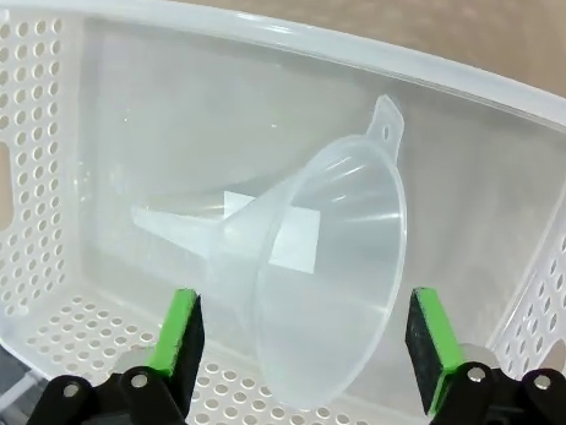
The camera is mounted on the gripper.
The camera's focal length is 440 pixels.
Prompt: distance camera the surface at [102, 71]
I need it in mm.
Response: Approximately 223 mm.

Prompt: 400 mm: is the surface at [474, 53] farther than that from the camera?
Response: No.

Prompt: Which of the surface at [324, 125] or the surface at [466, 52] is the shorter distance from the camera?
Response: The surface at [466, 52].

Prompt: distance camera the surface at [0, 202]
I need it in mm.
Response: Approximately 210 mm.

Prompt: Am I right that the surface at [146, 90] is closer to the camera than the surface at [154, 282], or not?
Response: Yes.

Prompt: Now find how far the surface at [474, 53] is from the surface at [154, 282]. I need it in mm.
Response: Approximately 220 mm.

